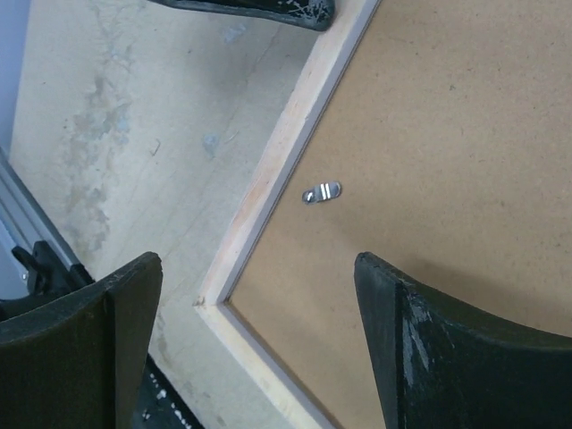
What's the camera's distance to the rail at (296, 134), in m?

0.189 m.

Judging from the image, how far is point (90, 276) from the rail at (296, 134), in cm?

About 28.0 cm, straight-line.

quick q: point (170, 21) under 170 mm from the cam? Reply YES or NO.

NO

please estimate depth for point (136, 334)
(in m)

Somewhere near 0.115 m.

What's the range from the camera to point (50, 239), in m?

0.401 m.

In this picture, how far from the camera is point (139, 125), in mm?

Roughly 296 mm from the viewpoint.

